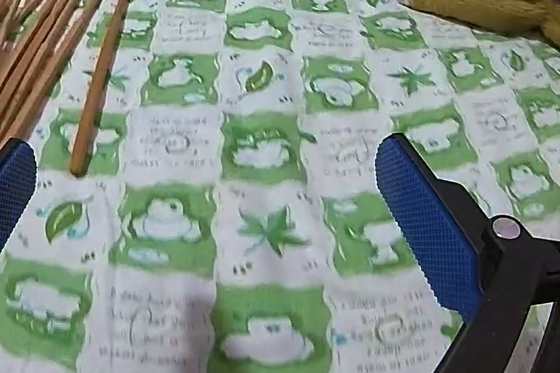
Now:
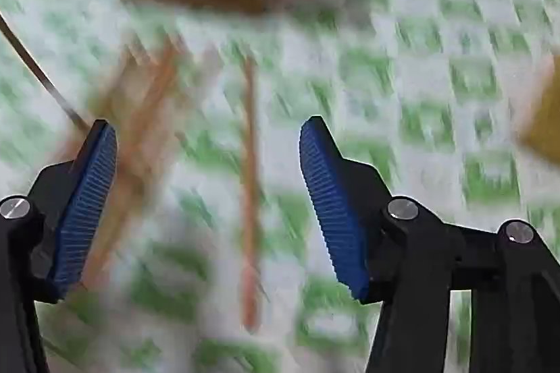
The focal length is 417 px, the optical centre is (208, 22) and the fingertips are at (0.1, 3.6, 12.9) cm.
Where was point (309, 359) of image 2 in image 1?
[244, 189]
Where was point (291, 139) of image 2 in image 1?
[187, 14]
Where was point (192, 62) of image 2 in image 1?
out of view
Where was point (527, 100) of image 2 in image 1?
out of view
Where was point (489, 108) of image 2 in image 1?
out of view
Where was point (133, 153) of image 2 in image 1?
[38, 43]
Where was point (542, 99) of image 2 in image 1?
out of view
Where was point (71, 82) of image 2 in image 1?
out of view
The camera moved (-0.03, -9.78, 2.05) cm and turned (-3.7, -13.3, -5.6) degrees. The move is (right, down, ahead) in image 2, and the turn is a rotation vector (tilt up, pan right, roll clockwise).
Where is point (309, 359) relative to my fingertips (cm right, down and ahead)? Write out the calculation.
Same point in image 1: (244, 189)
Lens distortion: too large to triangulate
Estimated depth ~ 14.8 cm
Right of the camera ~ 4.9 cm
Down from the camera ~ 16.4 cm
From the fingertips = (right, down, depth) - fingertips = (4.9, 16.4, 14.8) - (0.1, 3.6, 12.9) = (4.8, 12.8, 1.9) cm
Between the fingers? no
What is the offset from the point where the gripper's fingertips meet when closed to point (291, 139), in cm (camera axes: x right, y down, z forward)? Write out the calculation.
Same point in image 1: (187, 14)
Lens distortion: small
With the camera's turn undone = (187, 14) rotated by (3.7, 13.3, 5.6) degrees = (287, -11)
Disparity in y = -11 - 139 = -150 px
Pixels from centre = -11 - 22 = -33 px
Depth = (focal length * move down - pixels from centre * move ahead) / disparity = (417 * (-9.78) - (-33) * 2.05) / (-150) = (-4078.26 - (-67.65)) / (-150) = -4010.61 / (-150) = 26.7 cm
Right of the camera ~ 5.6 cm
Down from the camera ~ 7.8 cm
From the fingertips = (right, down, depth) - fingertips = (5.6, 7.8, 26.7) - (0.1, 3.6, 12.9) = (5.5, 4.2, 13.8) cm
Between the fingers? no
